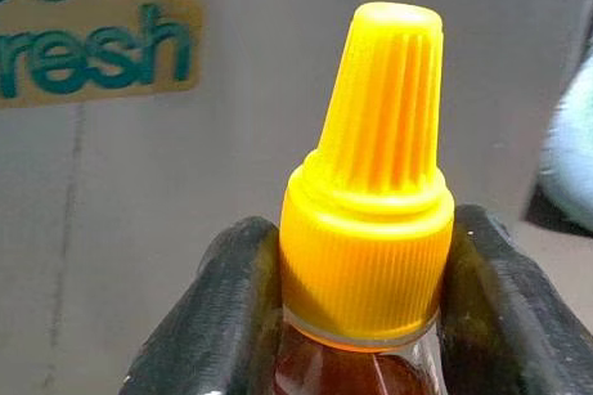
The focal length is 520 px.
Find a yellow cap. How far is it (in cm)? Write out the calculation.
Location: (368, 198)
Edges: (349, 345), (398, 4)
Size in the image = sqrt((398 - 349)^2 + (345 - 4)^2) = 345 px
Real size ≈ 5.1 cm
Depth = focal length * real size / size in the image = 520 * 5.1 / 345 = 7.7 cm
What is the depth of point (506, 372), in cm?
6.3
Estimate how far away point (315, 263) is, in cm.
7.8
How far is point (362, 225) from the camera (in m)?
0.073
